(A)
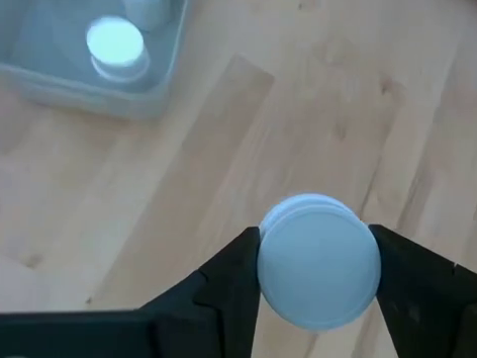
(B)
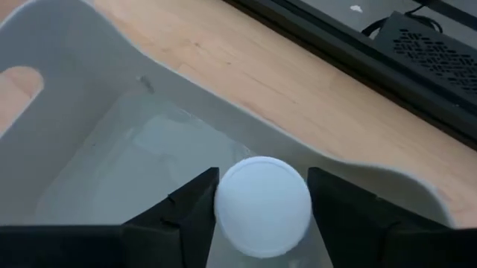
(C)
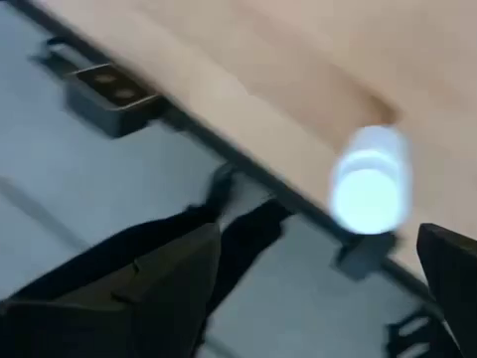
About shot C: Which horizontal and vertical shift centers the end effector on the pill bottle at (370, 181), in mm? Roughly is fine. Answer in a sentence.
Translate 28 mm to the right and 4 mm up.
